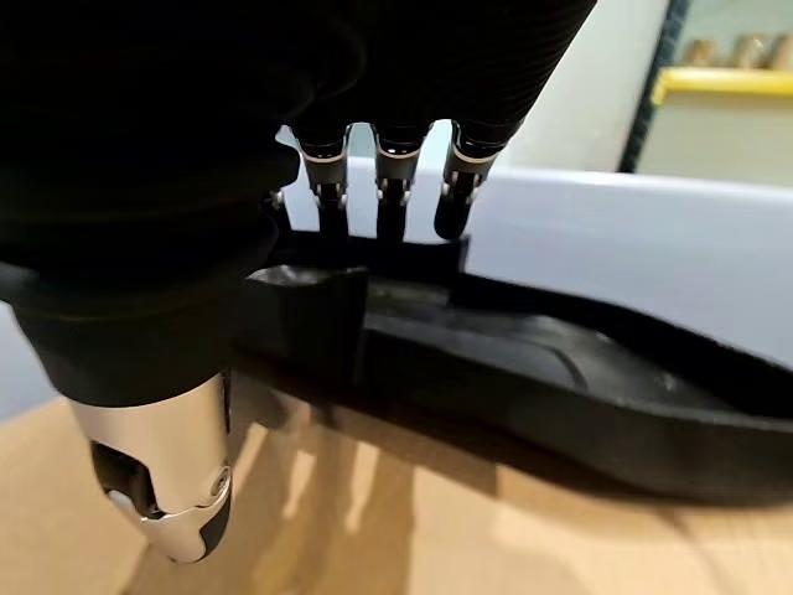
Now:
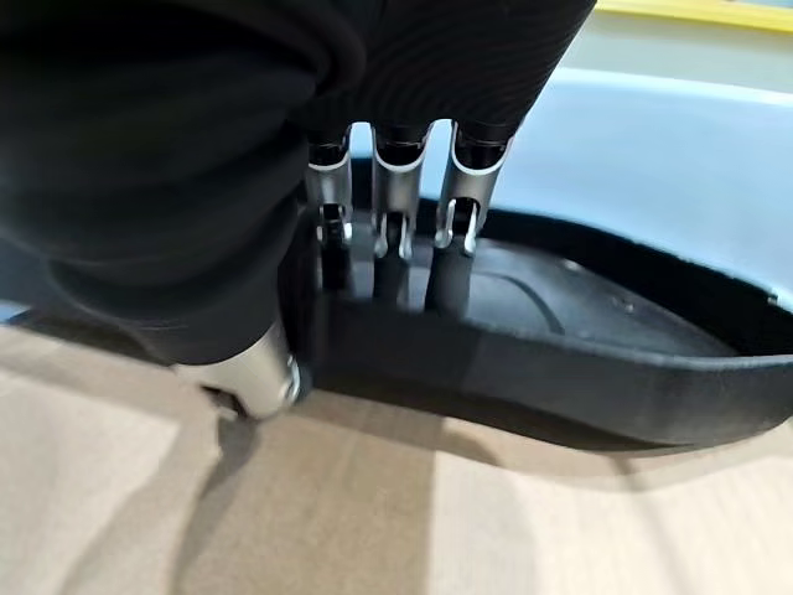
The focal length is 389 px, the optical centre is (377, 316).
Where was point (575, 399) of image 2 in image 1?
[571, 422]
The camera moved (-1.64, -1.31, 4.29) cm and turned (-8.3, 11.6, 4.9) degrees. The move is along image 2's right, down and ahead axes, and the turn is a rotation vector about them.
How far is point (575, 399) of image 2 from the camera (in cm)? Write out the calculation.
Match in image 1: (571, 422)
Lens distortion: small
Without the rotation = (571, 422) rotated by (8.3, -11.6, -4.9) degrees = (482, 346)
Shift in x = 482 - 575 = -93 px
Pixels from centre = 482 - 377 = 105 px
Depth = (focal length * move right - pixels from centre * move ahead) / shift = (389 * (-1.64) - 105 * 4.29) / (-93) = (-637.96 - 450.45) / (-93) = -1088.41 / (-93) = 11.7 cm
